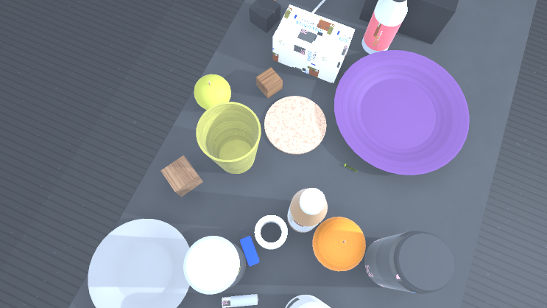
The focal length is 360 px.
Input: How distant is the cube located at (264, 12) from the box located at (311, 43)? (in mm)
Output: Just about 116 mm.
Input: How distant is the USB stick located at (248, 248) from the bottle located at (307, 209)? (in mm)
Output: Just about 162 mm.
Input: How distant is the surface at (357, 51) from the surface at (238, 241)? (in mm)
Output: Just about 394 mm.
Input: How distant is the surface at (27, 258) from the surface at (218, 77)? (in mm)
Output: Just about 1260 mm.
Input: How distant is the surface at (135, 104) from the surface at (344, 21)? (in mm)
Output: Just about 1157 mm.
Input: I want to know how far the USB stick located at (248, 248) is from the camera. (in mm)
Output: 540 mm from the camera.
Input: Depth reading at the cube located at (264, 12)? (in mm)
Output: Approximately 628 mm.
